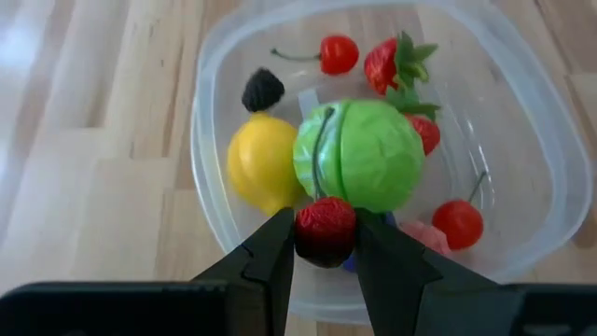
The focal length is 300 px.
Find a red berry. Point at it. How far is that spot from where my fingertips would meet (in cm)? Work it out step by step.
Where the fingertips would meet: pixel (328, 223), depth ≈ 11.0 cm
Red berry: pixel (325, 229), depth ≈ 9.1 cm
Ahead = object depth − fingertip depth = 9.1 − 11.0 = -1.9 cm
Right of the fingertips ≈ -0.3 cm
Down from the fingertips ≈ -0.1 cm
Total distance = √(ahead² + right² + down²) = √((-1.9)² + (-0.3)² + (-0.1)²) = 1.9 cm
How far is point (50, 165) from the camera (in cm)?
18.9
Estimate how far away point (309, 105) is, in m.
0.19
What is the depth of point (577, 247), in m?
0.16
